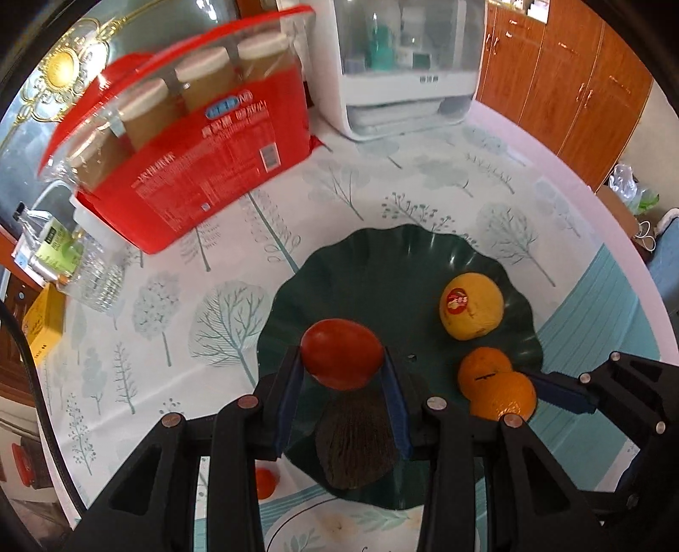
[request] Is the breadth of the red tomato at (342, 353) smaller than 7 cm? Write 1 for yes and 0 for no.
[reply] 1
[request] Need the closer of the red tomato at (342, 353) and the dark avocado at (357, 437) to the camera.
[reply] The red tomato
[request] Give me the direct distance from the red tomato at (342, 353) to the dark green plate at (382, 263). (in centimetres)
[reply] 14.3 cm
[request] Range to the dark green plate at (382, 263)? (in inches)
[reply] 9.2 in
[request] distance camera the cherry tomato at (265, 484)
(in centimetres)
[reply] 15.7 cm
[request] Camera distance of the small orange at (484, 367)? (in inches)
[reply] 6.4 in
